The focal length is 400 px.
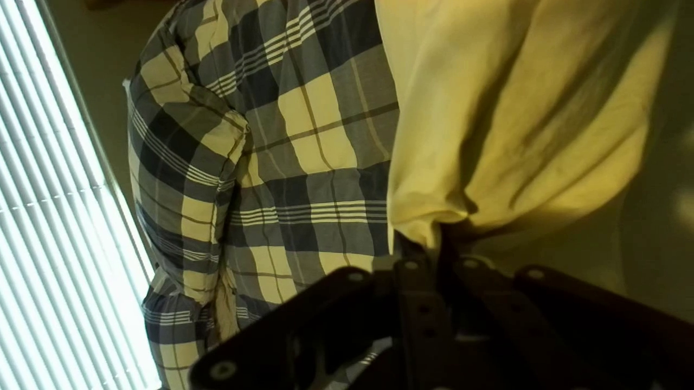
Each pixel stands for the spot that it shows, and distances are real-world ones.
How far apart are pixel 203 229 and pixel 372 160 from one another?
0.601m

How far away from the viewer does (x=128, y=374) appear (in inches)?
64.15

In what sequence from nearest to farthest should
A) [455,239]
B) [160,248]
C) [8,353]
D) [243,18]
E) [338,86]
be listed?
[455,239], [338,86], [243,18], [160,248], [8,353]

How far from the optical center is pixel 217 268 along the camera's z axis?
116.5 centimetres

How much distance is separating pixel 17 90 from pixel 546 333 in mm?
1933

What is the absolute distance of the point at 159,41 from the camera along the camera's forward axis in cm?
96.3

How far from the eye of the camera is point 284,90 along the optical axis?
0.701 meters

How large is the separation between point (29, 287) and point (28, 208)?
0.947 feet

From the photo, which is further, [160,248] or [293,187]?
[160,248]

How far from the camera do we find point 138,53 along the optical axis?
1709 mm

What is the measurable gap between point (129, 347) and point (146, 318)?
1.435ft

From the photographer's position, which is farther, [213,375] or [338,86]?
[338,86]

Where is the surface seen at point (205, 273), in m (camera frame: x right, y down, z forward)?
(-0.417, 0.221, 1.154)

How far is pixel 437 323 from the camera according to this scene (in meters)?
0.093

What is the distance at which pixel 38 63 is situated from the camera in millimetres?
1522

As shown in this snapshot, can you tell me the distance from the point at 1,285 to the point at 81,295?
0.245 m

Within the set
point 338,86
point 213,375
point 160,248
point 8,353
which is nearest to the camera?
point 213,375

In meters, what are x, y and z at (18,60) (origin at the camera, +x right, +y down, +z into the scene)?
(-1.234, -0.511, 1.483)

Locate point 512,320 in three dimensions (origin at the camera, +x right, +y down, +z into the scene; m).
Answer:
(0.038, 0.029, 0.093)

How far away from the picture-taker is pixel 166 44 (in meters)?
0.952

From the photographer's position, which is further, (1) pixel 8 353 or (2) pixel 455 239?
(1) pixel 8 353

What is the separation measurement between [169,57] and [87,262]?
3.437 ft

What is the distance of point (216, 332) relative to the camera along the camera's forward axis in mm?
1247
